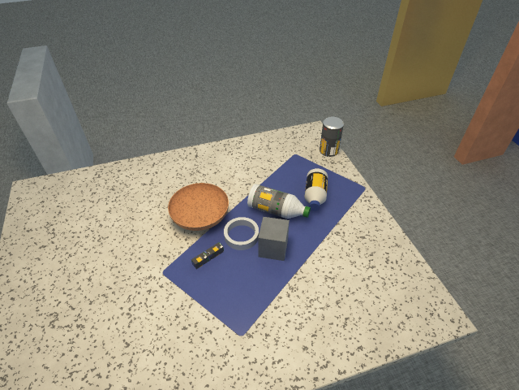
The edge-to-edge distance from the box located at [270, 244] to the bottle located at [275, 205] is 56 mm.
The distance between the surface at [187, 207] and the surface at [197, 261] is 205 mm.
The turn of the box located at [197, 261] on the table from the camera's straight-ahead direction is 51 deg.
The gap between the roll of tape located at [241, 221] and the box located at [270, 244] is 11 mm.
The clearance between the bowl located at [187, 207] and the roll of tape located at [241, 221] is 17 mm.
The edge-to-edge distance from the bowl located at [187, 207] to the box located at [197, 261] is 49 mm.
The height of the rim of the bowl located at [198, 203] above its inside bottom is 41 mm.
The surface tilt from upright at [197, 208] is 90 deg.
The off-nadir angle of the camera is 44 deg.
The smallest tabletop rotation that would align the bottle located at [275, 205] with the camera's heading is 66 deg.
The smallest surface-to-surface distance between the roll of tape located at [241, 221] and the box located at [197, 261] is 20 mm.
